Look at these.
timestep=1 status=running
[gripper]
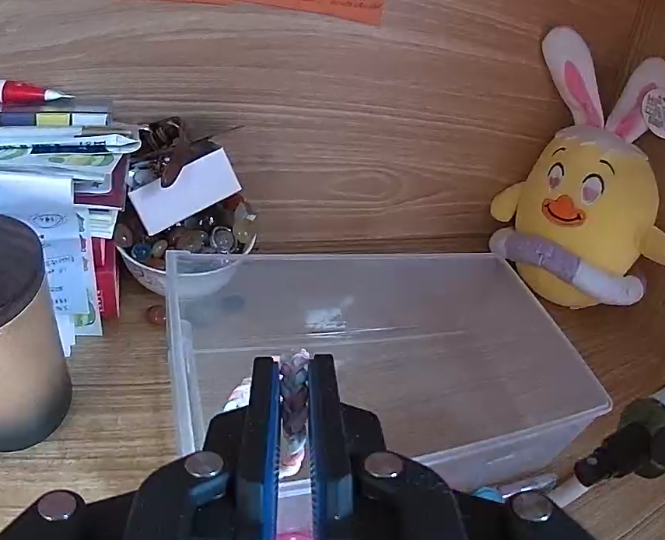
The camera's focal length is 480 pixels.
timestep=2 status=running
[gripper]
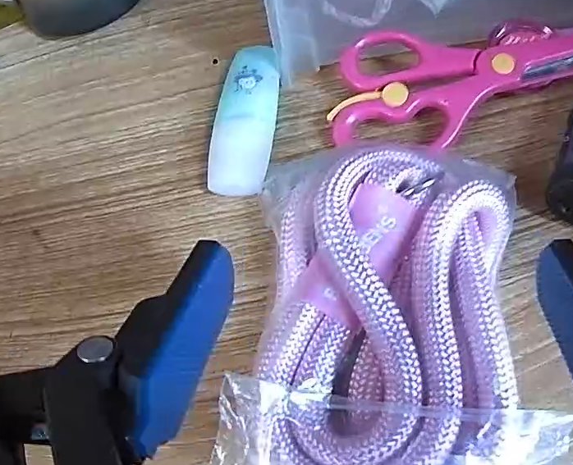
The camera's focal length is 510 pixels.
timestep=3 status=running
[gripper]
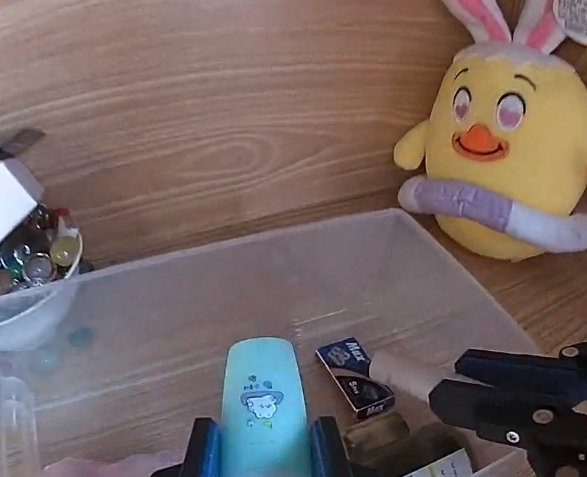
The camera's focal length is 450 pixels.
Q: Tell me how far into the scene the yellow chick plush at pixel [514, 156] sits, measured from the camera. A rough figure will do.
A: About 289 millimetres.
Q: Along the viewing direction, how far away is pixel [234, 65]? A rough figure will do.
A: About 303 millimetres.
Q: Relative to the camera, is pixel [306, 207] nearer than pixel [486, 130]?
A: No.
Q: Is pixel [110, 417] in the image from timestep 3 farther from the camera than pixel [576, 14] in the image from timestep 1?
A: No.
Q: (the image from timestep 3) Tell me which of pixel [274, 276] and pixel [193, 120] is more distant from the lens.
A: Pixel [193, 120].
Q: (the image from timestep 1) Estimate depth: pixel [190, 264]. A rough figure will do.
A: About 292 millimetres.
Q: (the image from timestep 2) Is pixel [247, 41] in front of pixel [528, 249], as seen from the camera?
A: No.
